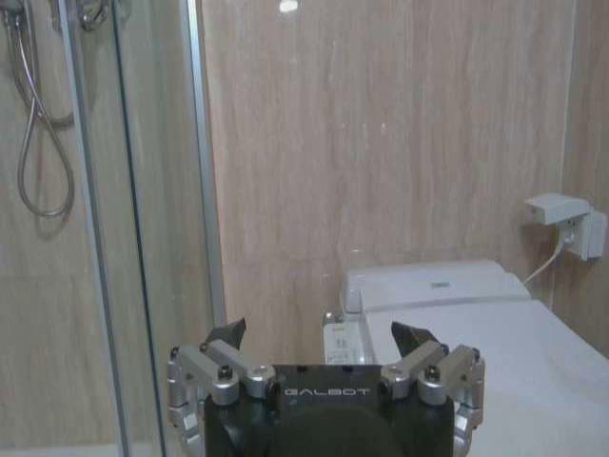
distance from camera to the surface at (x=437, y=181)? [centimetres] 93.5 cm
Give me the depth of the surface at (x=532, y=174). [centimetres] 93.6 cm
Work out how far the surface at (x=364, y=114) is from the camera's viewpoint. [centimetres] 90.4 cm
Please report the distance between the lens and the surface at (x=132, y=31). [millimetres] 673 mm
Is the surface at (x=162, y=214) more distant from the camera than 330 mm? yes
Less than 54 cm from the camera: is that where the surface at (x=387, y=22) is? no
